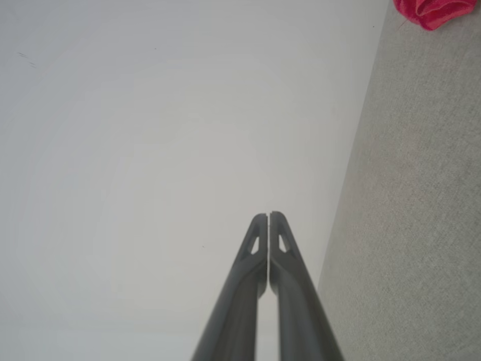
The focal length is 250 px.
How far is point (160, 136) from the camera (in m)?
0.504
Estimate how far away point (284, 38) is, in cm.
45.4
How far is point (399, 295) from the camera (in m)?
0.241
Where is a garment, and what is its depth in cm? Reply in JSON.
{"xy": [433, 7], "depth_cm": 17.0}
